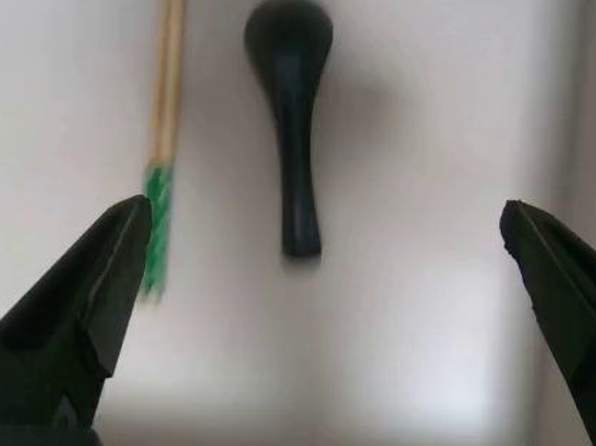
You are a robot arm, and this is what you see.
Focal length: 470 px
Estimate the camera's range to the point at column 178, row 445.
Along the camera's viewing axis, the point at column 178, row 445 is 26.1 centimeters out.
Under 60 centimeters from the camera, the point at column 448, row 439?
yes
What's the camera's distance to the point at column 13, row 183?
Along the camera's viewing axis, the point at column 13, row 183 is 24.8 centimeters out.
Let me know the depth of the point at column 253, row 279.
Seen from the camera, the point at column 253, row 279 lies at a depth of 25.4 centimeters.
